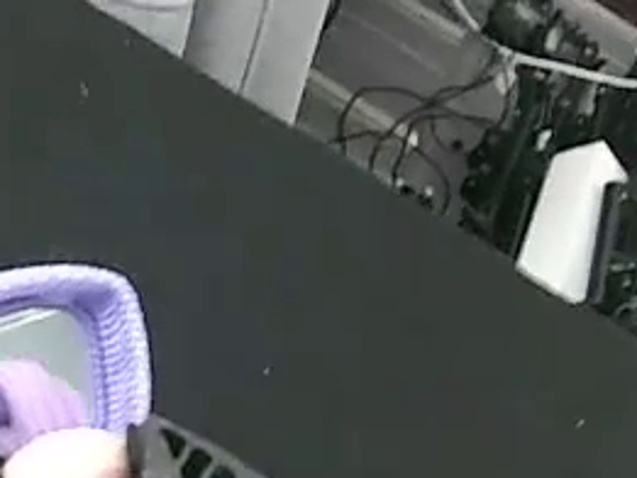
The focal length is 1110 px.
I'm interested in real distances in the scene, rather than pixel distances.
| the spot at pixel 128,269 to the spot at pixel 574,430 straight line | 18.3 cm |
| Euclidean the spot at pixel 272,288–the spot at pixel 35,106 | 11.4 cm |
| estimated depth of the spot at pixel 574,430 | 44.4 cm |
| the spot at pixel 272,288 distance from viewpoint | 41.8 cm |
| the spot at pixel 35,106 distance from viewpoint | 41.2 cm |
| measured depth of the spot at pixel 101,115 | 42.2 cm |
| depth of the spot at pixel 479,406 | 43.2 cm |
